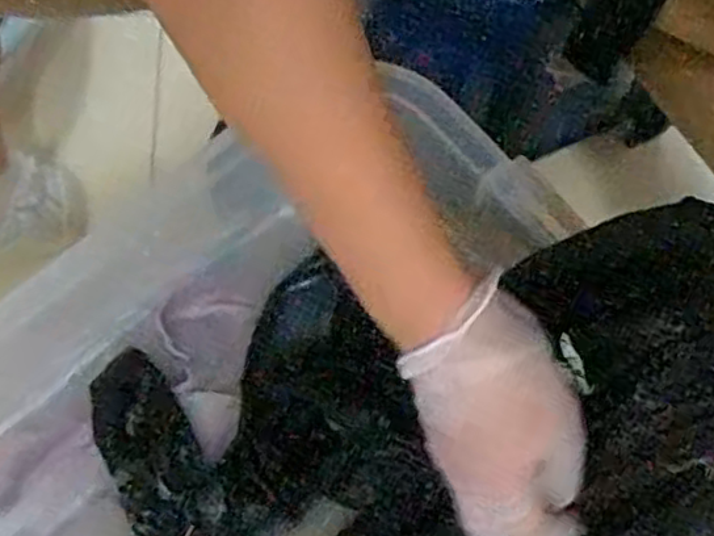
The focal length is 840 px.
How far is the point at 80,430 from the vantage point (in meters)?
0.497

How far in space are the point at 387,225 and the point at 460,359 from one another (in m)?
0.065

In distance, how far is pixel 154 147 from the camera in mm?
770

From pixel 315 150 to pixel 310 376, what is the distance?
0.671ft

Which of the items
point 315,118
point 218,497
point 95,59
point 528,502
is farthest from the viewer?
point 95,59

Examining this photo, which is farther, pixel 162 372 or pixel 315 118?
pixel 162 372

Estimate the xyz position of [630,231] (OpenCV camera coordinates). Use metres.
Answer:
(0.112, -0.015, 0.341)

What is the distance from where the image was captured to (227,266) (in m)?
0.514

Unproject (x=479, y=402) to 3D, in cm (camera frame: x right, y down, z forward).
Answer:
(5.2, 5.7, 35.9)

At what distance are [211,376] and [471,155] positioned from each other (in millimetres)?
203

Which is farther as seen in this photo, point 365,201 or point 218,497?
point 218,497

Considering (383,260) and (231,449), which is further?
(231,449)

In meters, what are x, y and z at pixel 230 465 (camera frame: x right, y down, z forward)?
(-0.074, 0.114, 0.494)

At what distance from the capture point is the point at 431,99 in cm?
43.1

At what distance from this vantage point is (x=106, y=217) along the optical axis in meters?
0.760

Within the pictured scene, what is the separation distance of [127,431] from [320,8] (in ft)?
0.937

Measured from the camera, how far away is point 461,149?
44.0 centimetres

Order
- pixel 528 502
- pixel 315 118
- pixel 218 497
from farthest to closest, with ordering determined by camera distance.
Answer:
1. pixel 218 497
2. pixel 528 502
3. pixel 315 118

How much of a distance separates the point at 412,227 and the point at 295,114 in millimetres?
68

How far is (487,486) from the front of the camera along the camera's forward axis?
0.372 meters

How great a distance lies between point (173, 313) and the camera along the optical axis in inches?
20.07

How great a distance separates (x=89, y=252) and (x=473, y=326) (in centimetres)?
51.9

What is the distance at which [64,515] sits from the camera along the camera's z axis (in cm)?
48.6
